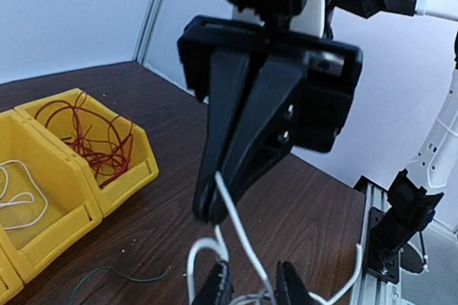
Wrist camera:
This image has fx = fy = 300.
[INFO] depth to the yellow divided tray at [142, 171]: 37.6 centimetres
[INFO] the yellow divided tray at [142, 171] left-right relation to gripper: left
